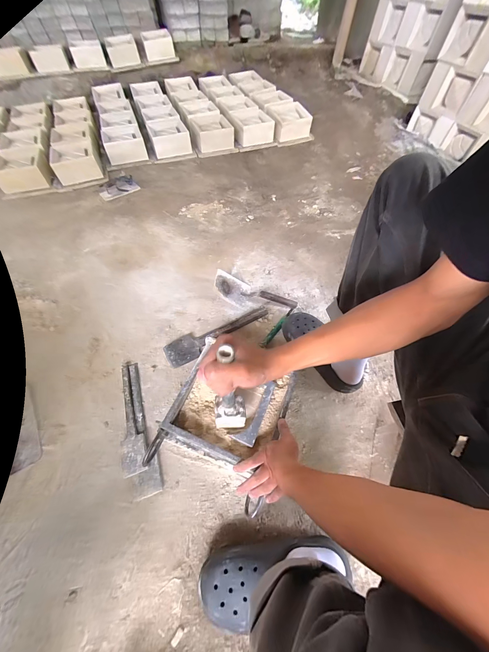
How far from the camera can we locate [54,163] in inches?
45.23

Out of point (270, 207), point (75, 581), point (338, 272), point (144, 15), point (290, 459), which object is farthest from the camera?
point (144, 15)

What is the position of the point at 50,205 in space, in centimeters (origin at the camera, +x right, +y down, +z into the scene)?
(-89.5, -55.5, 113.6)

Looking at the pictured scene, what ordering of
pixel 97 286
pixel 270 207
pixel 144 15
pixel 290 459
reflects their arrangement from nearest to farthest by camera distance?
pixel 290 459 < pixel 97 286 < pixel 270 207 < pixel 144 15

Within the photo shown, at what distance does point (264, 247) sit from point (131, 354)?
2.066ft

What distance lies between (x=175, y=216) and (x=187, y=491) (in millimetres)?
1010

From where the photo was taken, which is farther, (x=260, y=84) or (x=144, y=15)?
(x=260, y=84)

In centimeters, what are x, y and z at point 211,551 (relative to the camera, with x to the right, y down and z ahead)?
(-6.7, 45.7, 50.0)

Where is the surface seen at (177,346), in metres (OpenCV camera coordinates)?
(-0.192, 0.060, 0.709)

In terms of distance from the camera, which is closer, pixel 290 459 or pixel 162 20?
pixel 290 459

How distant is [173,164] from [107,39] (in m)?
0.921

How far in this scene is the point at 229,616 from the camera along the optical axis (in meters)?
0.415

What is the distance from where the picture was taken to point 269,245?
997 millimetres

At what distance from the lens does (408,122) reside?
5.986ft

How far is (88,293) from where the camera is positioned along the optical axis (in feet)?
2.720

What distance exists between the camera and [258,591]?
33.0 cm

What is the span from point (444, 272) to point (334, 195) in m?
1.209

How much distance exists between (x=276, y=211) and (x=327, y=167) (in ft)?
1.846

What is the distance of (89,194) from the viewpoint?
3.819 feet

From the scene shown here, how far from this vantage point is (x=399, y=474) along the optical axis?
1.104 feet

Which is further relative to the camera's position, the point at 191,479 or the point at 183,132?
the point at 183,132

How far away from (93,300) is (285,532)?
0.843m

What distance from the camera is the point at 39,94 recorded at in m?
1.500
